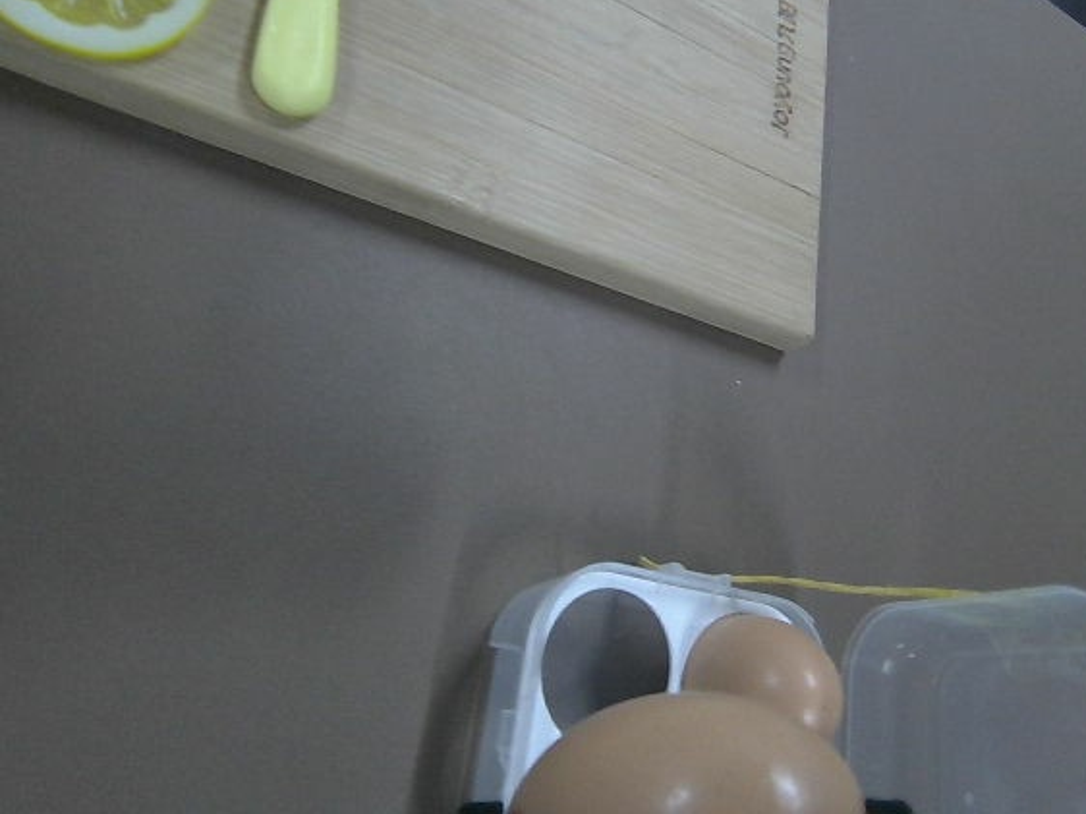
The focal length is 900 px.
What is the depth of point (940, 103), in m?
0.461
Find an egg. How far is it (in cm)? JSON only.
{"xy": [688, 751], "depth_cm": 14.4}
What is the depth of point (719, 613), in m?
0.261
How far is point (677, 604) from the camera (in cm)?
25.8
